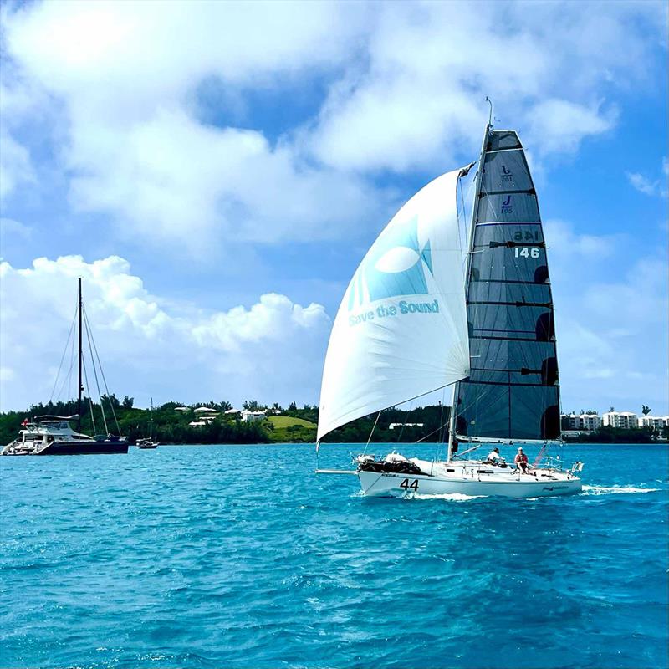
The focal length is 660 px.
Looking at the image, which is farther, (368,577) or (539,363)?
(539,363)

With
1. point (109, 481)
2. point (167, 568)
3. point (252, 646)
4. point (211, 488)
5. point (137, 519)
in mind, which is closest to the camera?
point (252, 646)

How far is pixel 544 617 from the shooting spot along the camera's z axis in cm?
1182

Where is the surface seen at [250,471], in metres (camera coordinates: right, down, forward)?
(-7.32, 11.91, 57.81)

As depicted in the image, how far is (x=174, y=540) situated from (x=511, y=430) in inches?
727

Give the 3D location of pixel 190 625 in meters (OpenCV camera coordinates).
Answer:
(-2.53, 5.10, 11.62)

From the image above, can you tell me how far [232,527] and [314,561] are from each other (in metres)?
6.65

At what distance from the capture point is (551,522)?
22.8 m

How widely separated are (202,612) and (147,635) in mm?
1440

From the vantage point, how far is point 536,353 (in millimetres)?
32938

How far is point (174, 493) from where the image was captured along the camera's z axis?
3619 centimetres

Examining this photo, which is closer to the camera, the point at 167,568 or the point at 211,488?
the point at 167,568

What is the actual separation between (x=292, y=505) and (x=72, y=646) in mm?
19079

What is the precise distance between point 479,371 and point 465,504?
7.77 metres

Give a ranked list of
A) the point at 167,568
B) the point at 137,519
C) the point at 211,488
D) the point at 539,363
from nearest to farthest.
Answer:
the point at 167,568, the point at 137,519, the point at 539,363, the point at 211,488

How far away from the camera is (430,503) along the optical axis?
27.1 m

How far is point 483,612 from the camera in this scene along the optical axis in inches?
479

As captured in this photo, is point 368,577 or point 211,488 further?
point 211,488

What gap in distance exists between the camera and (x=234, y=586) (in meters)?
14.3

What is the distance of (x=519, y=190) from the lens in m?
33.3

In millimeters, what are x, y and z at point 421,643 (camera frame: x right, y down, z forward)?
(1394, 4929, 10586)

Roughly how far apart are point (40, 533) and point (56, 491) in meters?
17.7

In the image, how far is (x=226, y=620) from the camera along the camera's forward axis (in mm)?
11898
